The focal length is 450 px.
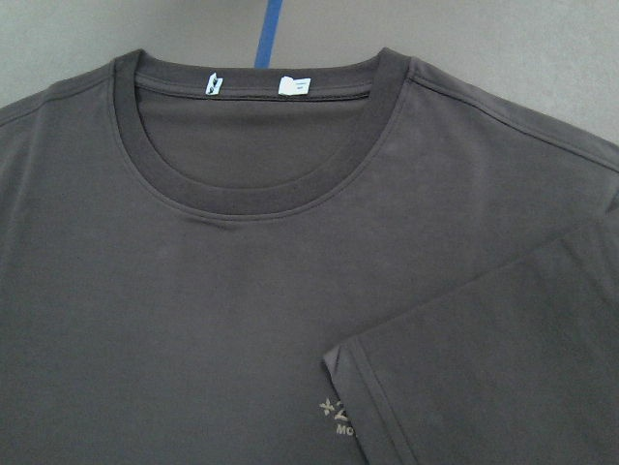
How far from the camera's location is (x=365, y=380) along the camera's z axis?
233mm

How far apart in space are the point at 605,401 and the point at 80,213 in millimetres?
316

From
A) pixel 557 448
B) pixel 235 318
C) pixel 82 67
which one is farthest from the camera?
pixel 82 67

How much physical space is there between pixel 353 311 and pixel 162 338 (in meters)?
0.113

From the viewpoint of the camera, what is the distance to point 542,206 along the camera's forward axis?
0.780ft

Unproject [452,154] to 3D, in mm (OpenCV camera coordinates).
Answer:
(80, -43, 254)

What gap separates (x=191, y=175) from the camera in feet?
0.933

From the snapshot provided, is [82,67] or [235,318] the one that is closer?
[235,318]

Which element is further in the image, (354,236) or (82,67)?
(82,67)

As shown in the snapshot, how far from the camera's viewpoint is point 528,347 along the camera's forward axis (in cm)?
22.3

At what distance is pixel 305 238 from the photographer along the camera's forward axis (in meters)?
0.260

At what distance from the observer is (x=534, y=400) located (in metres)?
0.217

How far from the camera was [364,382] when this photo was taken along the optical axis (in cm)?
23.3

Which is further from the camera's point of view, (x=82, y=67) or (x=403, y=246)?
(x=82, y=67)

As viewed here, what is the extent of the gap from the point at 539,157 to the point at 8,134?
1.158ft

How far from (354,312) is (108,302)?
0.494 feet

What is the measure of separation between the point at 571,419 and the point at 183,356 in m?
0.203

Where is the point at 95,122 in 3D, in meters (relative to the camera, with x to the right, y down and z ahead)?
(-0.148, -0.075, 0.308)

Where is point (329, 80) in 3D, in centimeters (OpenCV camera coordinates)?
(1.2, -9.4, 28.0)

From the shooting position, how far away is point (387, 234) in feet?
0.823

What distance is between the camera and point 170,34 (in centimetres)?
31.4

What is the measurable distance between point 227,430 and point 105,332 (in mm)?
96

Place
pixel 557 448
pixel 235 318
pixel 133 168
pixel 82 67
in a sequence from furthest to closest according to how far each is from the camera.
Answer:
1. pixel 82 67
2. pixel 133 168
3. pixel 235 318
4. pixel 557 448
